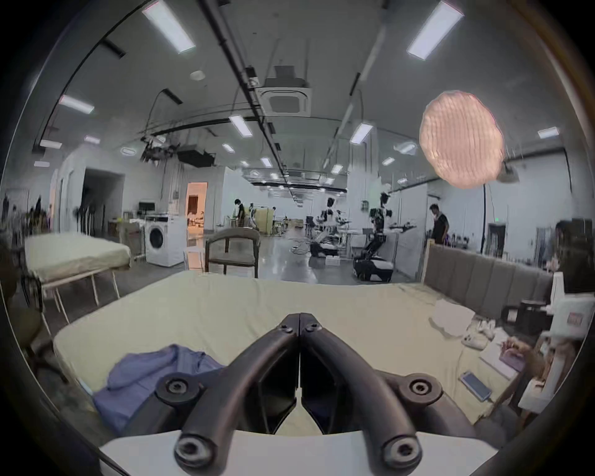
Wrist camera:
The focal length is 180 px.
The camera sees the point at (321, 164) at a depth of 855 cm.
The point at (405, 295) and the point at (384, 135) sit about 765 cm from each other.
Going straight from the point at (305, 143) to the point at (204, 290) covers 853 cm.
